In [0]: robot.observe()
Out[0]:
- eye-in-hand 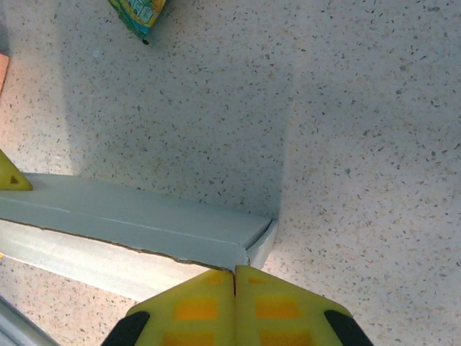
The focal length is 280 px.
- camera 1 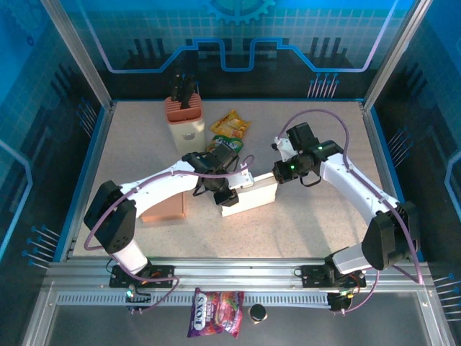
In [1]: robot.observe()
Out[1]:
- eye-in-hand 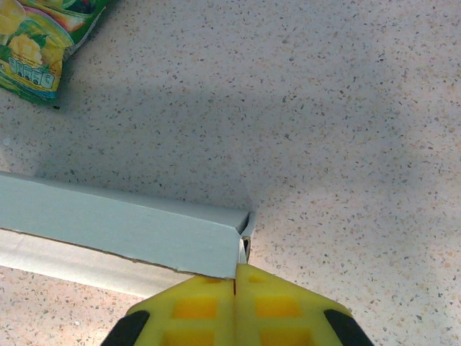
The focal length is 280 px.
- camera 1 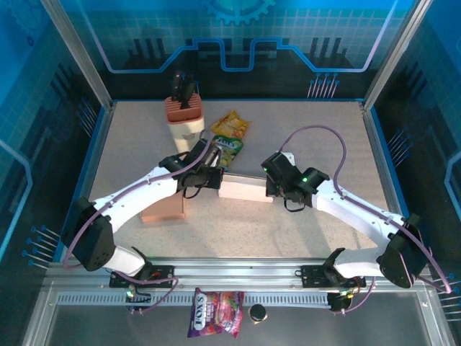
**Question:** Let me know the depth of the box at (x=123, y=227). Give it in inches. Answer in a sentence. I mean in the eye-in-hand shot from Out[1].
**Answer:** The scene depth at the box at (x=123, y=227) is 3.9 inches.

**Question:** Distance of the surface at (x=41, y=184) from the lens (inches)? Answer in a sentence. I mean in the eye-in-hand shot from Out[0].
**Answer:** The distance between the lens and the surface at (x=41, y=184) is 7.7 inches.

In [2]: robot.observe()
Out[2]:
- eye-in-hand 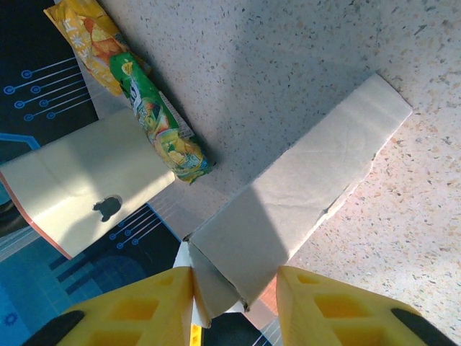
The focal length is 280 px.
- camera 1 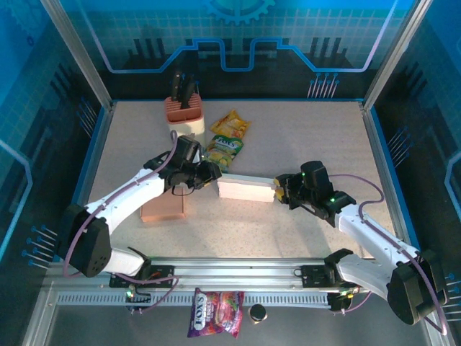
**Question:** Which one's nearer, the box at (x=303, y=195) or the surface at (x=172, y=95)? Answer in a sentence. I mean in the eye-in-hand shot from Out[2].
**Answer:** Of the surface at (x=172, y=95) and the box at (x=303, y=195), the one nearer the lens is the box at (x=303, y=195).

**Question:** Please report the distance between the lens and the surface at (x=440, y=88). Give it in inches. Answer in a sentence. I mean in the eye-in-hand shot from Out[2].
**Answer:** The camera is separated from the surface at (x=440, y=88) by 5.0 inches.

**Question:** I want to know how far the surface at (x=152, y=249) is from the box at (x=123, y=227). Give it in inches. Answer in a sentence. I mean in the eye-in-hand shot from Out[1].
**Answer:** The vector from the surface at (x=152, y=249) to the box at (x=123, y=227) has a length of 0.6 inches.

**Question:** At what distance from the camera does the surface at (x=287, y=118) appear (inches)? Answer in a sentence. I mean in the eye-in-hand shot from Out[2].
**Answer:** The estimated depth of the surface at (x=287, y=118) from the camera is 8.4 inches.

